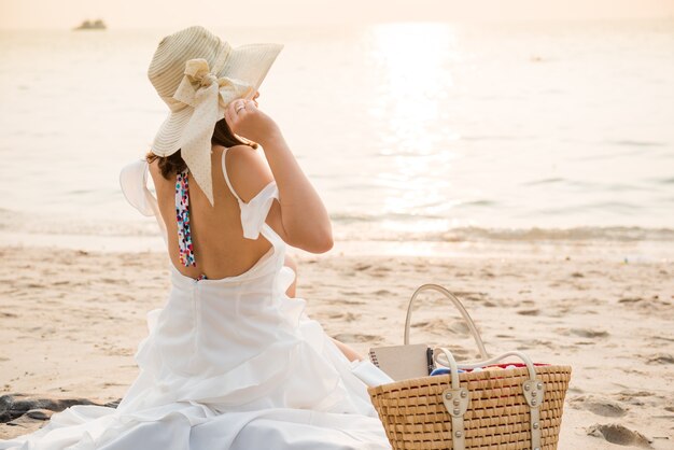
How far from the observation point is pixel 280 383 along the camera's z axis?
9.30ft

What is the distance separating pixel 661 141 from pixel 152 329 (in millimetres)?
16510

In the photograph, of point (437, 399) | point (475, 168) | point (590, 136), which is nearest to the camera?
point (437, 399)

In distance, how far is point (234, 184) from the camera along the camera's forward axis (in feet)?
8.73

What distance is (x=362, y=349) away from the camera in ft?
16.0

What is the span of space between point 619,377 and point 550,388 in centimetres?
203

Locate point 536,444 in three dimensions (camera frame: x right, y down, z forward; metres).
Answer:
(0.54, 0.59, 2.45)

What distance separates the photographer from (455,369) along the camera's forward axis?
233 cm

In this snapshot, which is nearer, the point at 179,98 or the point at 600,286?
the point at 179,98

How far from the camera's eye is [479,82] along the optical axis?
34906 mm

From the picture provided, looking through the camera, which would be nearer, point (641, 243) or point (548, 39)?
point (641, 243)

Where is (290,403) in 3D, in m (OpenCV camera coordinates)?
(-0.15, 0.56, 2.84)

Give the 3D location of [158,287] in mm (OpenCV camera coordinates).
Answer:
(-1272, 450, 6508)

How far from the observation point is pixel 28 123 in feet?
74.7

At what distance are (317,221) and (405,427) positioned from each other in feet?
2.05

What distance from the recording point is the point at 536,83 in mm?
34031

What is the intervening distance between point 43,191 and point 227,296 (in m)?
10.9

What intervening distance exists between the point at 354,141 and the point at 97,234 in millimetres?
10210

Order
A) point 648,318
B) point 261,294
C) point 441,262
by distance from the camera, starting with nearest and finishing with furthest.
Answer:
point 261,294, point 648,318, point 441,262

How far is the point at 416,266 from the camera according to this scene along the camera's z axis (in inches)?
292

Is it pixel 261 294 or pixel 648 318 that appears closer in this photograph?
pixel 261 294

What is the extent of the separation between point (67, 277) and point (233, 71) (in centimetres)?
444

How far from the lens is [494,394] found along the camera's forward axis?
7.85ft
